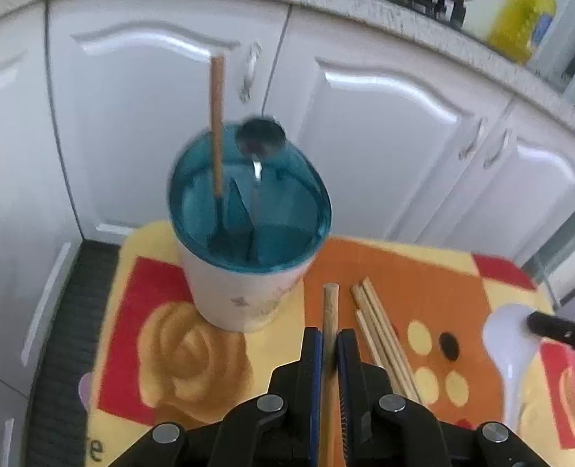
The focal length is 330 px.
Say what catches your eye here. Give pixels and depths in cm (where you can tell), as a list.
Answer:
- metal spoon [259, 139]: 26.3 cm
- floral utensil cup [245, 274]: 20.9 cm
- wooden chopstick [330, 310]

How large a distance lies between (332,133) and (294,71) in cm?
14.4

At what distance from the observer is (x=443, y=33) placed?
1.386ft

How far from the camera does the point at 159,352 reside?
0.267m

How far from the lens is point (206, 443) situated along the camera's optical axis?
0.221 ft

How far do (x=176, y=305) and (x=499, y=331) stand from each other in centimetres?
29.0

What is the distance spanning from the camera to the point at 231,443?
2.50 inches

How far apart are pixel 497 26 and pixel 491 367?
3.547 feet

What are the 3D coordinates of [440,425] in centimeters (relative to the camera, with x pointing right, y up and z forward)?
(3.5, -4.5, 6.3)

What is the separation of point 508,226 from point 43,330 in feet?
4.040

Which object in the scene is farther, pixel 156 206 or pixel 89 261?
pixel 89 261

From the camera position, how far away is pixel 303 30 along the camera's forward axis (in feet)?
1.528

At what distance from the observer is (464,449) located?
58 mm

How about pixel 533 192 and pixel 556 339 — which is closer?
pixel 556 339

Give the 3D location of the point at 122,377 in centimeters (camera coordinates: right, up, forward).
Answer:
(-14.5, -11.8, 24.2)

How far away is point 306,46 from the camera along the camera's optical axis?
0.486 meters

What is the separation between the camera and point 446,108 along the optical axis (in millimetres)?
552

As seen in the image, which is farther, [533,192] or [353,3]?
[533,192]
